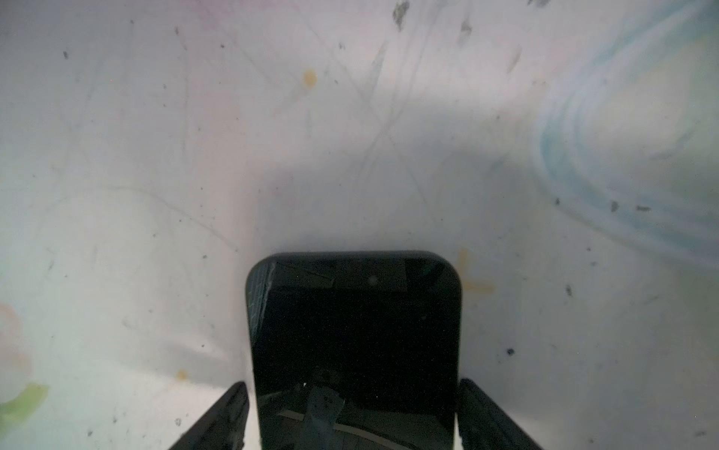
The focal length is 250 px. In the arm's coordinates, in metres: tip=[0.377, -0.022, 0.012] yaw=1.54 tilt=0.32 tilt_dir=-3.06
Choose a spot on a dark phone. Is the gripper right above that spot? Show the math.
Dark phone: at (354, 331)
Going straight down, the gripper lands at: (347, 393)
Offset right in the image ≈ 0.002 m
Offset up in the image ≈ 0.023 m
Image right, in the arm's axes = (cos(yaw), sin(yaw)) = (cos(1.54), sin(1.54)) = (0.031, 1.000)
Image up, in the arm's axes = (-sin(yaw), cos(yaw)) = (-1.000, 0.031)
Move = offset right × image right + offset up × image up = 0.002 × (0.031, 1.000) + 0.023 × (-1.000, 0.031) = (-0.023, 0.003) m
Goal = tip + move = (0.377, -0.022) + (-0.023, 0.003) = (0.354, -0.019) m
Distance to move = √((-0.023)² + 0.003²) = 0.023 m
Lined up (within 0.02 m)? 0.023 ≥ 0.02, so no
